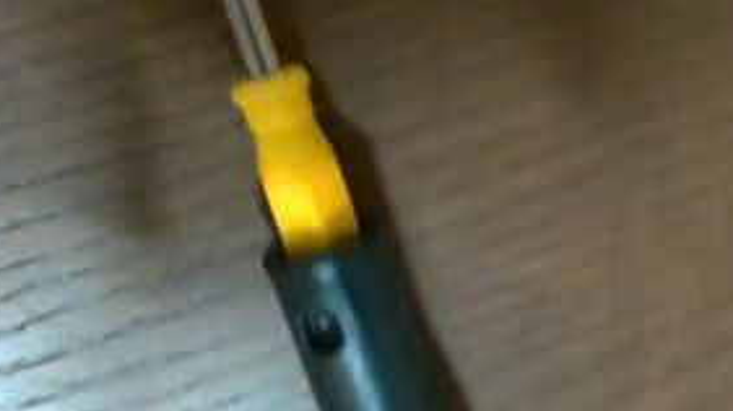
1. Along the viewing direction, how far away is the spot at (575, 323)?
Roughly 14.0 cm.
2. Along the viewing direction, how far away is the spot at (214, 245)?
Roughly 12.7 cm.
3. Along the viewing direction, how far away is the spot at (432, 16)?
Roughly 12.3 cm.
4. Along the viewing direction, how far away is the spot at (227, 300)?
Roughly 12.9 cm.
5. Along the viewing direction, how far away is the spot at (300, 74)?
Roughly 11.1 cm.
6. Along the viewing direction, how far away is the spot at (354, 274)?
Roughly 11.4 cm.
